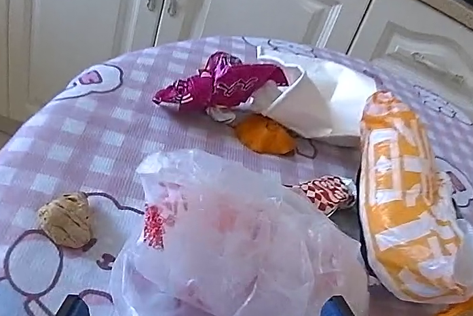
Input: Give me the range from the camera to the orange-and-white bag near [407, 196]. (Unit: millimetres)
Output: 189 millimetres
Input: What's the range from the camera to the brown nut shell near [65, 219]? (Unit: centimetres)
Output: 17.2 centimetres
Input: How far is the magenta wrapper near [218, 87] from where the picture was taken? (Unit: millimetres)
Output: 248 millimetres
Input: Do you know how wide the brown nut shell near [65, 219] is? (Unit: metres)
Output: 0.025 metres
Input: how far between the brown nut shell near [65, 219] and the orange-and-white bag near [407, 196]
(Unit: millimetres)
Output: 160 millimetres
